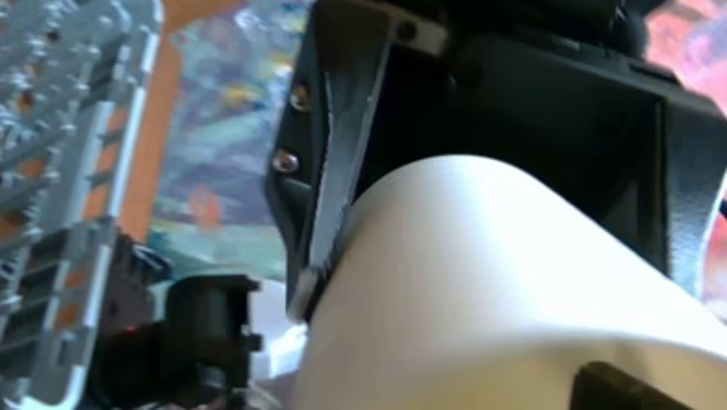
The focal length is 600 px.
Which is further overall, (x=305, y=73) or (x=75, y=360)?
(x=75, y=360)

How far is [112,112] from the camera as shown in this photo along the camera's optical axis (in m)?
0.534

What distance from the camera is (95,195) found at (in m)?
0.475

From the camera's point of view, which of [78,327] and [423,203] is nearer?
[423,203]

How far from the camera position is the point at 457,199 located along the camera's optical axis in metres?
0.125

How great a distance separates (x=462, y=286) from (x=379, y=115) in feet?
0.333

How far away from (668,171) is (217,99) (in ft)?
2.820

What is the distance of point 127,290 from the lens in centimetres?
55.1

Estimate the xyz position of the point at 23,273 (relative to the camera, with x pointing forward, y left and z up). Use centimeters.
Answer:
(43.7, 26.2, -5.3)

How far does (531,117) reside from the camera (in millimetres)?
177

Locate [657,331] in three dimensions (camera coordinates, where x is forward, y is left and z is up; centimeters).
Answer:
(8.7, -3.9, -1.7)

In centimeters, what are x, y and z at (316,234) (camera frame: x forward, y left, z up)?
(12.3, 1.0, -0.6)

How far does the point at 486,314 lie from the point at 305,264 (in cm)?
4.6

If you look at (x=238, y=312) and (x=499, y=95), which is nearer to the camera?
(x=499, y=95)

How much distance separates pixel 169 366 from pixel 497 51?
339 millimetres

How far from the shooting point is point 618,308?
9.0 cm

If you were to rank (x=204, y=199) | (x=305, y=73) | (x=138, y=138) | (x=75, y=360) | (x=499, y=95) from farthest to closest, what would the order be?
(x=204, y=199)
(x=138, y=138)
(x=75, y=360)
(x=499, y=95)
(x=305, y=73)

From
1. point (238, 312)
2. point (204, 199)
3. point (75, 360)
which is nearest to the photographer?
point (75, 360)

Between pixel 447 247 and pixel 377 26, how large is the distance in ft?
0.220

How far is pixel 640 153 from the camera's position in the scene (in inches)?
6.49

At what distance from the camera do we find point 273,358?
42.7cm

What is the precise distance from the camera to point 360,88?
0.456 feet

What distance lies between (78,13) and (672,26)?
2.579 ft
